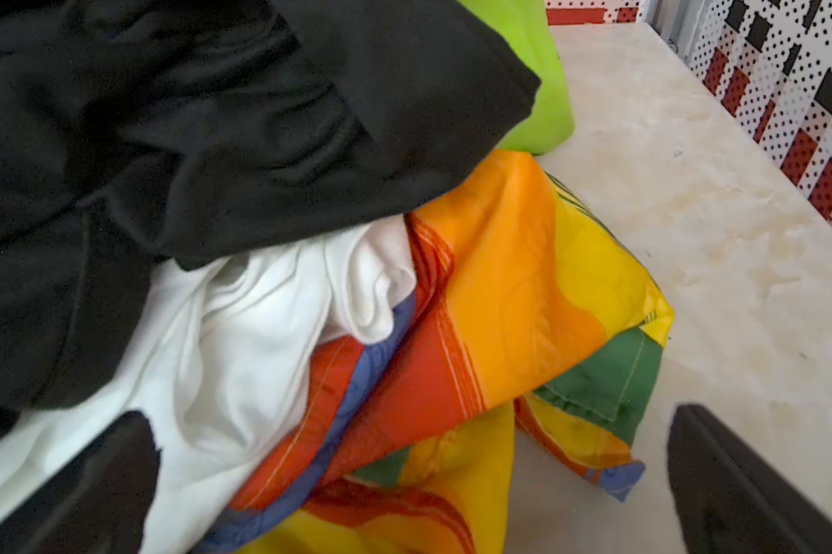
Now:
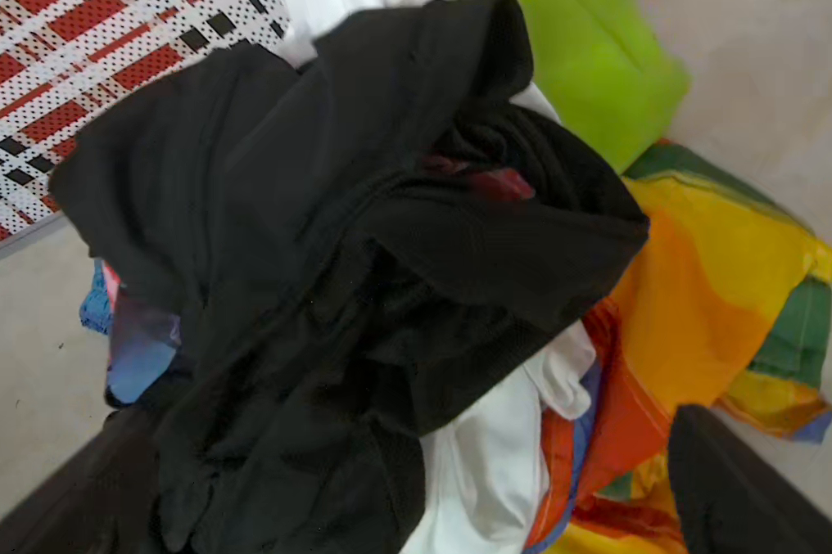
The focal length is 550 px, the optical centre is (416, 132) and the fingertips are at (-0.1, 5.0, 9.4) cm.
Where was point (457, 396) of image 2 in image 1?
[231, 226]
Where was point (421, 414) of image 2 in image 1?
[171, 225]
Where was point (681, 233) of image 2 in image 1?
[542, 200]
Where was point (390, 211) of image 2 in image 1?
out of view
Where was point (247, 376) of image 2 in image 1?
out of view
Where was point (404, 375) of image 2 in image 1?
[171, 165]
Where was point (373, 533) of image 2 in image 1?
[17, 367]
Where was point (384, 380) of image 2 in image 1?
[138, 167]
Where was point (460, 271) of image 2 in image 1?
[328, 16]
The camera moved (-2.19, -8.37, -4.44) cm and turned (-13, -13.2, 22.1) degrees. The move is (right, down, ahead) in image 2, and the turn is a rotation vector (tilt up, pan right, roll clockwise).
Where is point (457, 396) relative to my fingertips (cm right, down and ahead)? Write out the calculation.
Same point in image 1: (231, 226)
Lens distortion: small
Corrected for the turn = (231, 226) rotated by (13, 13.2, -22.1) degrees = (386, 137)
Disparity in y = 137 − 396 = -259 px
Pixels from centre = 137 − 132 = 5 px
Depth = (focal length × move down − pixels from centre × move ahead) / disparity = (550 × (-8.37) − 5 × (-4.44)) / (-259) = (-4603.5 − (-22.2)) / (-259) = -4581.3 / (-259) = 17.7 cm
Right of the camera ≈ 1.3 cm
Down from the camera ≈ 8.0 cm
Offset = (right, down, depth) − fingertips = (1.3, 8.0, 17.7) − (-0.1, 5.0, 9.4) = (1.4, 3.0, 8.3) cm
If I closed now, would that point be between the fingertips? no
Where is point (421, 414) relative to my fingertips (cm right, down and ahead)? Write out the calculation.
Same point in image 1: (171, 225)
Lens distortion: small
Corrected for the turn = (171, 225) rotated by (13, 13.2, -22.1) degrees = (337, 155)
Disparity in y = 155 − 414 = -259 px
Pixels from centre = 155 − 132 = 23 px
Depth = (focal length × move down − pixels from centre × move ahead) / disparity = (550 × (-8.37) − 23 × (-4.44)) / (-259) = (-4603.5 − (-102.12)) / (-259) = -4501.38 / (-259) = 17.4 cm
Right of the camera ≈ 0.1 cm
Down from the camera ≈ 8.4 cm
Offset = (right, down, depth) − fingertips = (0.1, 8.4, 17.4) − (-0.1, 5.0, 9.4) = (0.2, 3.4, 8.0) cm
If I closed now, would that point be between the fingertips? no
